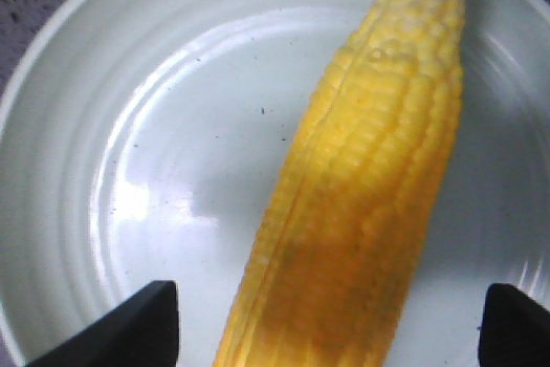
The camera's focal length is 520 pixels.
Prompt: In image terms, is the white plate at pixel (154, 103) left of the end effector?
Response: yep

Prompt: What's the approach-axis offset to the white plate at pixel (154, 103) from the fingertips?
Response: 71 millimetres

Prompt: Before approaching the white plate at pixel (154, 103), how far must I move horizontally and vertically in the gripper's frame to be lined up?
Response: 59 millimetres to the left, 36 millimetres up

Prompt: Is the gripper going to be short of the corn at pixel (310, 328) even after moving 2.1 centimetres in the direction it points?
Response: nope

